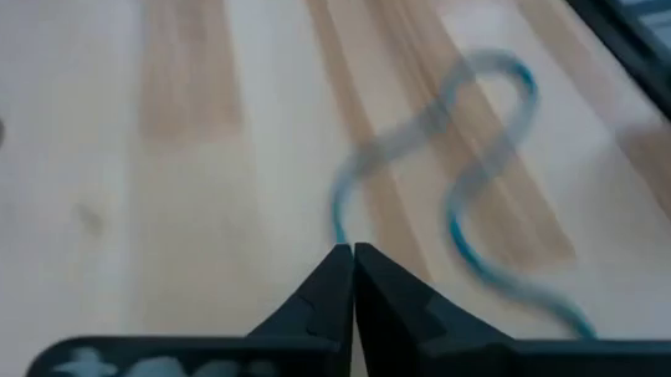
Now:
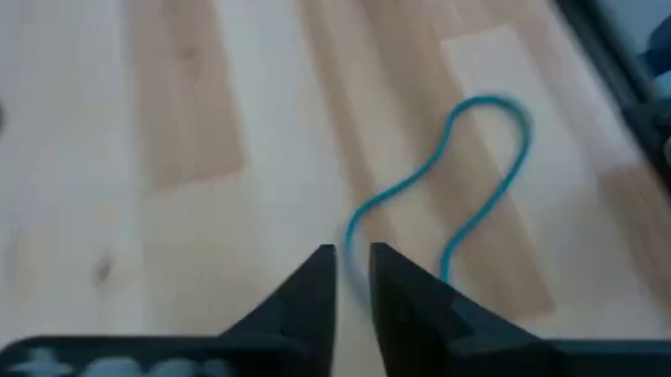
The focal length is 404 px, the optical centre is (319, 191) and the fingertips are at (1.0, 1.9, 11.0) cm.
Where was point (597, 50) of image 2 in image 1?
[598, 23]
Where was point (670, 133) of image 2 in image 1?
out of view
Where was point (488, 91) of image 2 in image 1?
[490, 52]
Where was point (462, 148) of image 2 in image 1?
[467, 105]
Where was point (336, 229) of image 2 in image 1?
[332, 172]
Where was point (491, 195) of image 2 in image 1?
[498, 148]
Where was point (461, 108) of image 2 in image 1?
[462, 69]
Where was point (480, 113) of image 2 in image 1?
[482, 74]
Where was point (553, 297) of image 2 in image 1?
[572, 246]
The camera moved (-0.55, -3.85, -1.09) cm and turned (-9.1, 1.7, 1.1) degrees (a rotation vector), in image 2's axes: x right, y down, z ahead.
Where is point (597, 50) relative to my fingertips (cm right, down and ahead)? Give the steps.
Same point in image 1: (598, 23)
Lens distortion: small
Corrected for the turn = (598, 23) rotated by (9.1, -1.7, -1.1) degrees = (599, -60)
Shift in y = -60 − 50 = -110 px
Pixels from centre = -60 − 191 = -251 px
Depth = (focal length × move down − pixels from centre × move ahead) ÷ shift = (404 × (-3.85) − (-251) × (-1.09)) ÷ (-110) = (-1555.4 − 273.59) ÷ (-110) = -1828.99 ÷ (-110) = 16.6 cm
Right of the camera ≈ 11.6 cm
Down from the camera ≈ -5.9 cm
From the fingertips = (right, down, depth) − fingertips = (11.6, -5.9, 16.6) − (1.0, 1.9, 11.0) = (10.6, -7.8, 5.6) cm
Between the fingers? no
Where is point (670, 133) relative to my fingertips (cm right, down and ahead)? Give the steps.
Same point in image 1: out of view, so can't triangulate
Depth ≈ 14.4 cm
Right of the camera ≈ 12.7 cm
Down from the camera ≈ -2.1 cm
From the fingertips = (right, down, depth) − fingertips = (12.7, -2.1, 14.4) − (1.0, 1.9, 11.0) = (11.7, -4.0, 3.4) cm
Between the fingers? no
